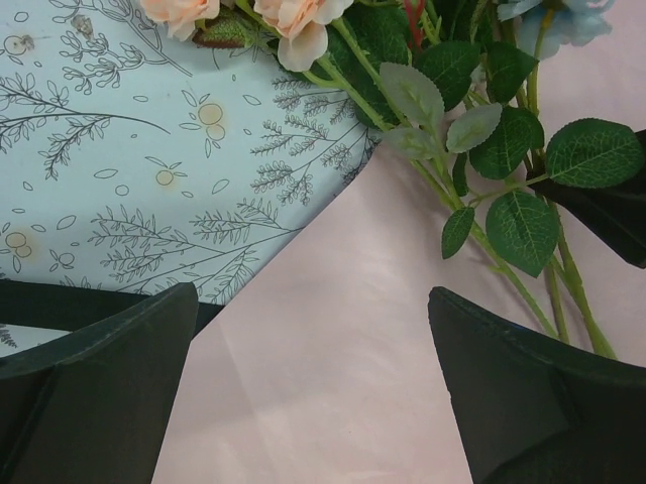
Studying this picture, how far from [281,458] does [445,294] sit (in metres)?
0.177

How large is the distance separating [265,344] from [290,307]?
2.6cm

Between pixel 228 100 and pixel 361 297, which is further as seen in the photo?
pixel 361 297

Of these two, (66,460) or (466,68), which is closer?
(66,460)

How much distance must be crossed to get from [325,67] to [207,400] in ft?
0.652

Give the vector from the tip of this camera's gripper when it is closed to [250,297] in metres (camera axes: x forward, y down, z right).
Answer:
(0.082, 0.013, -0.036)

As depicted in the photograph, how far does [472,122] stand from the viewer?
200mm

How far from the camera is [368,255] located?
24.8 cm

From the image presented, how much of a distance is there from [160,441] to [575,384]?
110mm

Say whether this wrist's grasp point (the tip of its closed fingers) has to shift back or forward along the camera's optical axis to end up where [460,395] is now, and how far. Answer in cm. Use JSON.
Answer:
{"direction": "back", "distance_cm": 3.2}

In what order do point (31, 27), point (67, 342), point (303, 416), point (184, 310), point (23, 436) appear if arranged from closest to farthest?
1. point (23, 436)
2. point (67, 342)
3. point (184, 310)
4. point (31, 27)
5. point (303, 416)

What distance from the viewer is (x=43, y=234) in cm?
19.9

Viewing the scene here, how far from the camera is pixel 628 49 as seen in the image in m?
0.285

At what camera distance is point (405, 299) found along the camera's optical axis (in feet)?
0.848

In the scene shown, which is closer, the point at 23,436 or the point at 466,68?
the point at 23,436

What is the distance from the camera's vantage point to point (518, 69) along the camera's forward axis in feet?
0.634

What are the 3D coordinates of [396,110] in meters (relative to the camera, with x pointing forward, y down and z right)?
(0.218, -0.075, 0.045)

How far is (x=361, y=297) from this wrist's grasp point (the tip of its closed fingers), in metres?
0.106

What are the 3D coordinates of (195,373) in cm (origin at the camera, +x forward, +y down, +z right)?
(22.7, 7.4, -6.9)

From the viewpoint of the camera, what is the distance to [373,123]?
235mm

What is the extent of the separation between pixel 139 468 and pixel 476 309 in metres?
0.102

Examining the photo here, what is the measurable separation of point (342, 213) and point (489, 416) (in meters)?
0.158

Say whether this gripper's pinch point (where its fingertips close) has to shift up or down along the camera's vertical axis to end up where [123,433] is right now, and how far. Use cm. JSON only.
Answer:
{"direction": "down", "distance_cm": 2.7}

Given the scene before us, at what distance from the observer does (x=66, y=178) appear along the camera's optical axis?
7.84 inches

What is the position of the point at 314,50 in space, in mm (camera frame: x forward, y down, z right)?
(188, -93, 0)

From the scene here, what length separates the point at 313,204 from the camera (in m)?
0.235

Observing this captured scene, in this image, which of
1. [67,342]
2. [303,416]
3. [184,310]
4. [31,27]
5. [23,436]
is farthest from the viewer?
[303,416]
